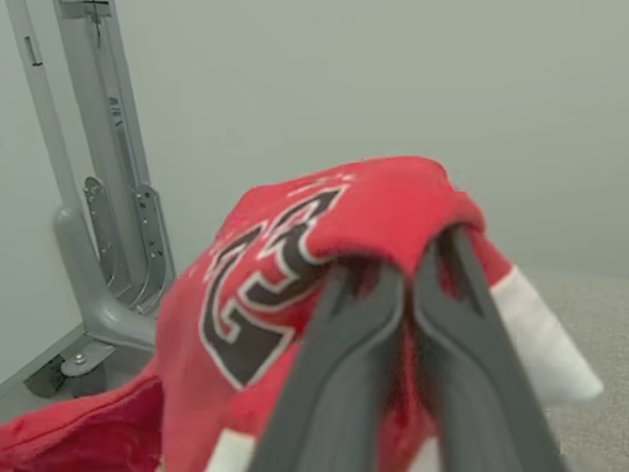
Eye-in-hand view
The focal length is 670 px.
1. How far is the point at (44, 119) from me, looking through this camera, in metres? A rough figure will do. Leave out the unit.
0.84
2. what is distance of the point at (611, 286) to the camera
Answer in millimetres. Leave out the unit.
442
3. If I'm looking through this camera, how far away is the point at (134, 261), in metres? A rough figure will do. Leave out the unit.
1.04
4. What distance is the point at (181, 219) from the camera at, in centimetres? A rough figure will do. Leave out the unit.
99
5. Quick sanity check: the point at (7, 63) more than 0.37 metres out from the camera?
Yep.
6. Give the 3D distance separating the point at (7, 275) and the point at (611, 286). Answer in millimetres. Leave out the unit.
697
